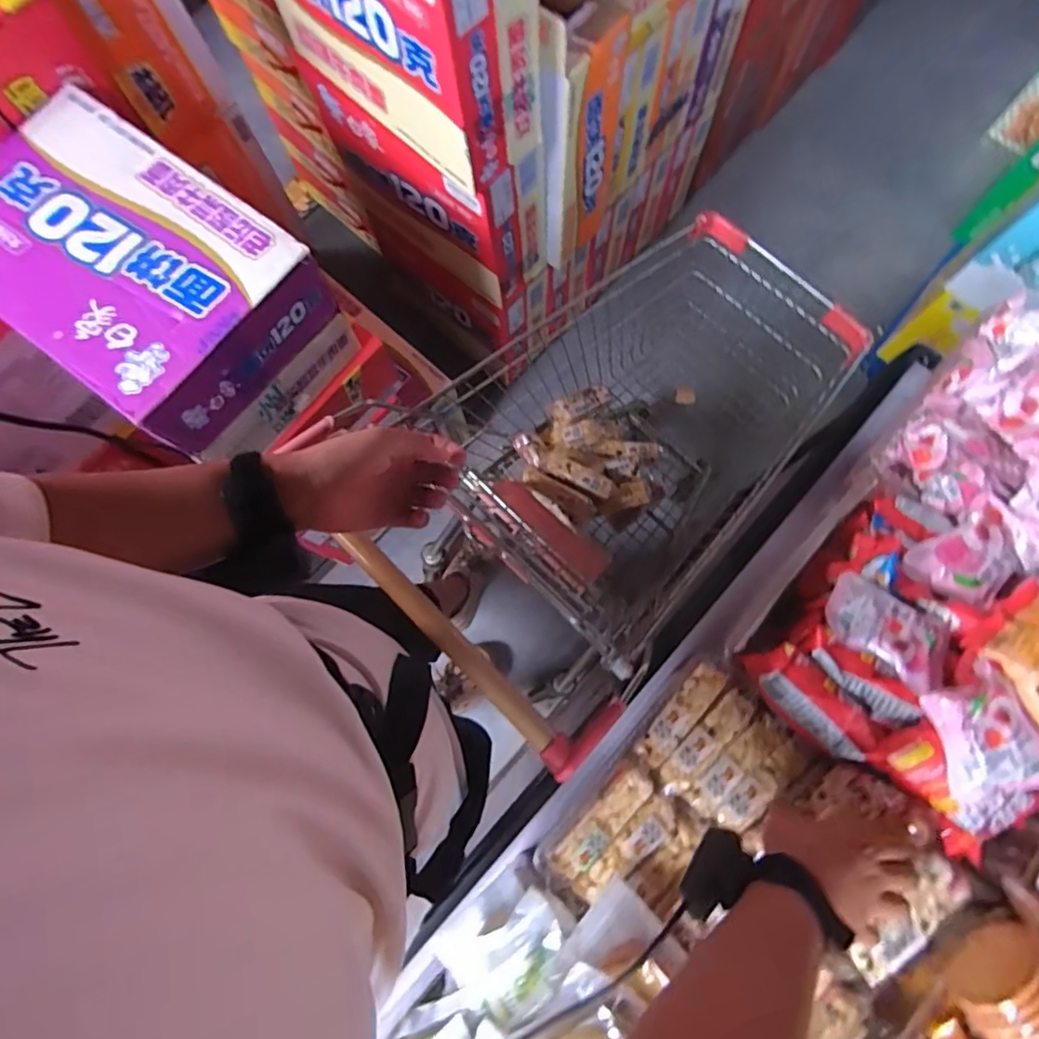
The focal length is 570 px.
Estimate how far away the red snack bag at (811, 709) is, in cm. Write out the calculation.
Edges: (749, 653), (863, 762)
Actual span ≈ 15.8 cm
Span in the image = √((863 − 749)² + (762 − 653)²) = 158 px
Depth = focal length × actual span / span in the image = 570 × 15.8 / 158 = 57.0 cm
